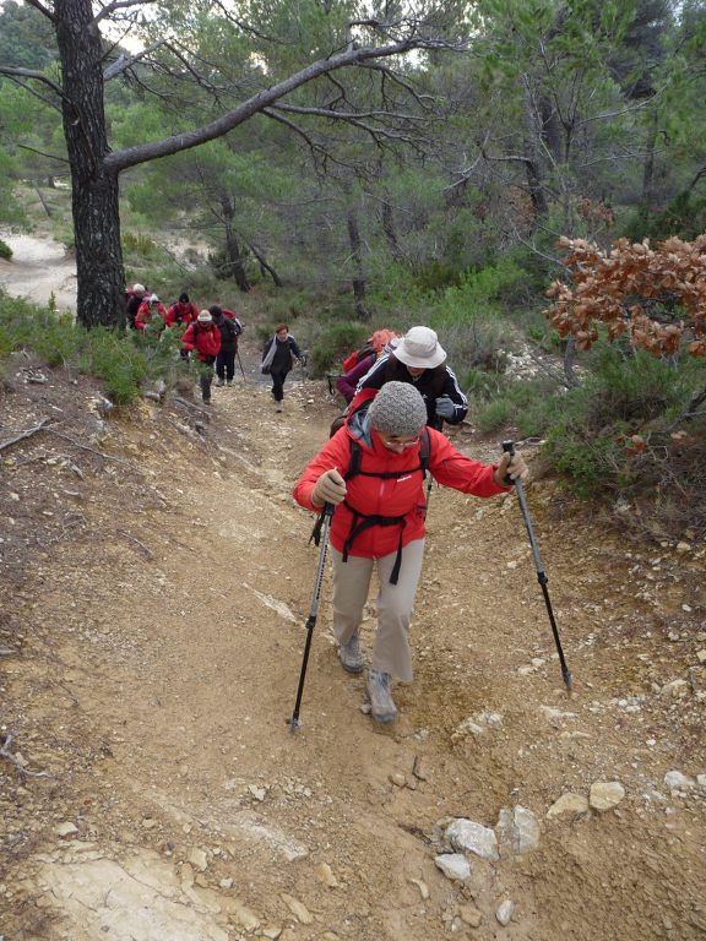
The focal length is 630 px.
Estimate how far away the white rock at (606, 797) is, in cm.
276.5
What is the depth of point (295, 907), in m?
2.25
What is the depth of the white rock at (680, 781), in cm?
280.3
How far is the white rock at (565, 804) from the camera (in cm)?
276.0
